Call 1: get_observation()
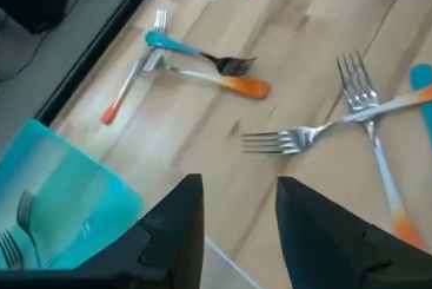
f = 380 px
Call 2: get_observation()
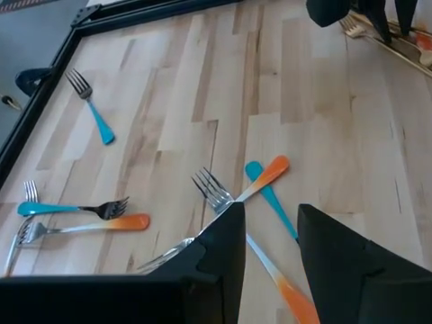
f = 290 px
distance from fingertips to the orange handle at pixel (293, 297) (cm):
19.6
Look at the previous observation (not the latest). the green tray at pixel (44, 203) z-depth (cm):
47.3
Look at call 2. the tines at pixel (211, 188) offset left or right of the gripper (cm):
left 5.2
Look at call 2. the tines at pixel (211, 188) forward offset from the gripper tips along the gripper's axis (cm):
22.9
